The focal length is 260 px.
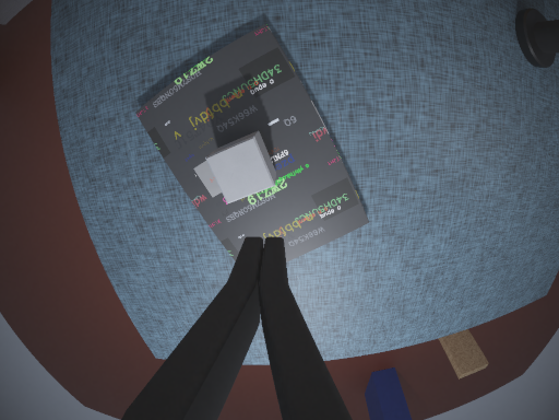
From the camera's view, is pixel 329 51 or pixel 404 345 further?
pixel 404 345

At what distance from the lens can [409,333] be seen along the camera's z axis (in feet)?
1.252

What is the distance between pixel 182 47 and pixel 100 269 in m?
1.821

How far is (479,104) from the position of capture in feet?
0.753

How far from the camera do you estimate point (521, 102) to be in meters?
0.220

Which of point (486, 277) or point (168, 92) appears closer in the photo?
point (168, 92)

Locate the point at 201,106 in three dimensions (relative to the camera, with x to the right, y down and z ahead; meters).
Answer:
(-0.077, -0.102, 0.231)

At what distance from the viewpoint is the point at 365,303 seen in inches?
13.66

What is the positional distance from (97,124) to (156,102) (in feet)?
0.313

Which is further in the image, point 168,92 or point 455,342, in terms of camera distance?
point 455,342

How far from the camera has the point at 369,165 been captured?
26.6cm

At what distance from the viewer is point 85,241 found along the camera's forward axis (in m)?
1.392

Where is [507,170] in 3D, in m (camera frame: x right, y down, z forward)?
(0.324, -0.057, 0.261)

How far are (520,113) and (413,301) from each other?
328 mm

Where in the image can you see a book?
[288,133]

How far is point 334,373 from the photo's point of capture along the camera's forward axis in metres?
1.911

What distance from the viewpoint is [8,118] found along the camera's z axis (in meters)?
1.017

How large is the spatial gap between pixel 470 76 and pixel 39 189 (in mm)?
2167

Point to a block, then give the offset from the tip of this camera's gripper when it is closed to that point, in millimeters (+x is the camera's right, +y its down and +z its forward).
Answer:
(242, 167), offset (-24, -57, 100)
